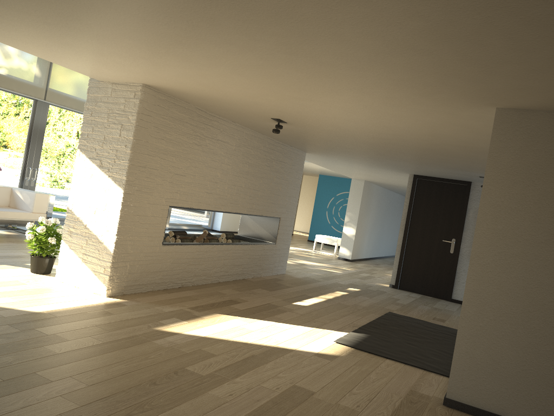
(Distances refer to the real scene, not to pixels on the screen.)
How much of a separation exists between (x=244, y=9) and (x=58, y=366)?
2.14m

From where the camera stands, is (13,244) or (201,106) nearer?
(201,106)

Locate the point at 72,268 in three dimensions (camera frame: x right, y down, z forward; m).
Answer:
(-1.94, 0.63, 4.54)

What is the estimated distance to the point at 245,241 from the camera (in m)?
7.34

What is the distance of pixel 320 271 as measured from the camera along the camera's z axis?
8.64 m

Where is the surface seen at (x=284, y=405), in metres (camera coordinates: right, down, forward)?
(0.04, 1.14, 2.67)

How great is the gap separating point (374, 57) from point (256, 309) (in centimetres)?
308

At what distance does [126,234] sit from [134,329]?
112 cm

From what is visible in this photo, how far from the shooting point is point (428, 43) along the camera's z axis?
2.22 meters

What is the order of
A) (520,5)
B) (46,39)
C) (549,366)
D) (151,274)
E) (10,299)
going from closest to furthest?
(520,5)
(549,366)
(46,39)
(10,299)
(151,274)

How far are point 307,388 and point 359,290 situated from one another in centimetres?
438

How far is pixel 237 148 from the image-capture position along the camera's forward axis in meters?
5.84

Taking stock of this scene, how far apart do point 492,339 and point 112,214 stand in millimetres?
3240

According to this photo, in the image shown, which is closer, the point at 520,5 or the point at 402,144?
the point at 520,5

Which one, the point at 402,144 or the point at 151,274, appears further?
the point at 402,144

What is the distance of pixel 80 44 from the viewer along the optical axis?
3.33 meters

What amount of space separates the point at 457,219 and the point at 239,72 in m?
5.59

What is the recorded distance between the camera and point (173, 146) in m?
4.82

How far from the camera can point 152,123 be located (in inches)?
178

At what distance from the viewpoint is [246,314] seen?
15.0 feet

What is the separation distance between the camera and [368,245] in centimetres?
1239

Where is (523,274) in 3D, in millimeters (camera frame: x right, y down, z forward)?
(1516, 446, 2952)

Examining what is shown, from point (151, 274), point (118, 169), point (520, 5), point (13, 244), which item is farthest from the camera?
point (13, 244)
